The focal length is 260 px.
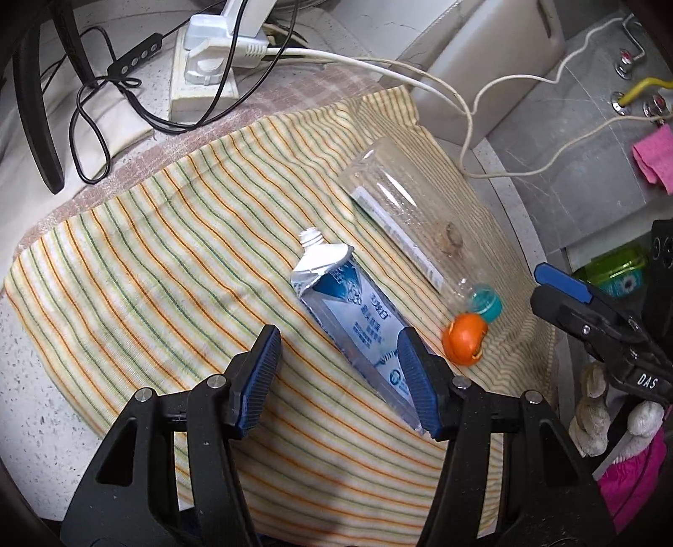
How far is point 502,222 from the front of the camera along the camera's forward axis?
41.4cm

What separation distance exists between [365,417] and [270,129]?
0.208 metres

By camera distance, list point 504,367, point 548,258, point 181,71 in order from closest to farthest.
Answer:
point 181,71, point 504,367, point 548,258

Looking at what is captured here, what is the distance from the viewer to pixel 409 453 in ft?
0.469

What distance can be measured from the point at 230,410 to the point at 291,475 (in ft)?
0.238

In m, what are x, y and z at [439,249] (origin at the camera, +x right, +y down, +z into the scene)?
(0.099, -0.017, 0.237)

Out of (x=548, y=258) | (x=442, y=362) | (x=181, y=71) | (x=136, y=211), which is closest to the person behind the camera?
(x=442, y=362)

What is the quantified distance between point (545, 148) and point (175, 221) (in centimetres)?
58.2

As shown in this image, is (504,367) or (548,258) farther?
(548,258)

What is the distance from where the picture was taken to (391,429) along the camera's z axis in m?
0.144

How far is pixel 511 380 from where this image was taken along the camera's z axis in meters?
0.228

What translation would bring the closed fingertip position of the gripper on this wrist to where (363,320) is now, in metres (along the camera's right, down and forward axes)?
(0.016, -0.002, 0.023)

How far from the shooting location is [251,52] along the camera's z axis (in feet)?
0.446

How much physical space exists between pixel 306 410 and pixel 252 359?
5.5 centimetres

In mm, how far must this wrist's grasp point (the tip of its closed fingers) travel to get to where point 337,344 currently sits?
11

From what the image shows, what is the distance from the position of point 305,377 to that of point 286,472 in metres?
0.054

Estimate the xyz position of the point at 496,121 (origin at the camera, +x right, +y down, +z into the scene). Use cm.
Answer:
(31.8, -29.0, 38.8)

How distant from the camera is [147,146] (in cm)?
12.7

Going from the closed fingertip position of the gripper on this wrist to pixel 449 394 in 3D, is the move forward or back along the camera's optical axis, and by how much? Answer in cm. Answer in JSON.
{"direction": "back", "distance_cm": 6.0}

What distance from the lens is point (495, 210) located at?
413mm

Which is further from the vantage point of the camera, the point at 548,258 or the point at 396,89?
the point at 548,258

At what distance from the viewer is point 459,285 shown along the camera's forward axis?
238mm

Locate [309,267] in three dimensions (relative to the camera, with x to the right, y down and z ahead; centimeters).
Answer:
(-1.4, 0.0, 13.2)

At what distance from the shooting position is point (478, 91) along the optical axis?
280 millimetres

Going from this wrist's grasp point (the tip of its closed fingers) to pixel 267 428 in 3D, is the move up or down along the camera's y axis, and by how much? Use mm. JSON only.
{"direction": "down", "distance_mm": 44}

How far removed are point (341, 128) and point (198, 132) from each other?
0.128 meters

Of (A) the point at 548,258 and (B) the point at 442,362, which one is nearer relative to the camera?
(B) the point at 442,362
